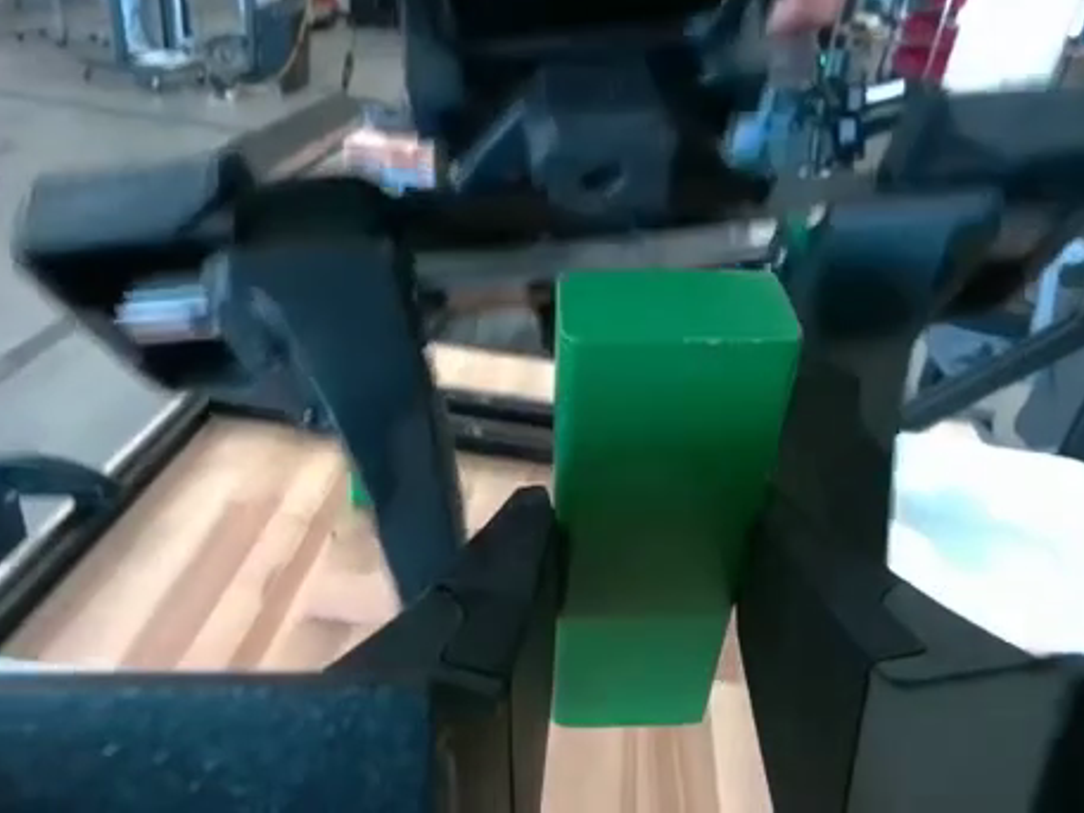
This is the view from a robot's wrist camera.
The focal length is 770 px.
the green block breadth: 1.0in
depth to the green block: 3.6in
